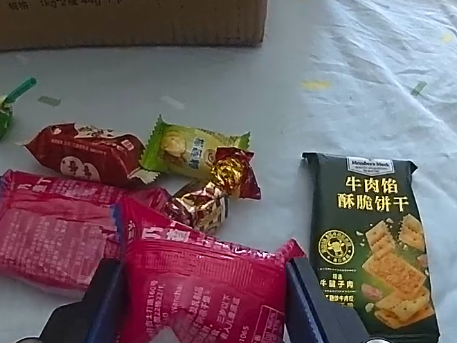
Between the dark green cracker packet @ (368, 252) and the red candy @ (72, 149), the one that comes first in depth is the dark green cracker packet.
The red candy @ (72, 149) is approximately 2.2 centimeters in width.
Straight-line distance, the red snack packet @ (49, 231) to the red candy @ (72, 149): 3.8 centimeters.
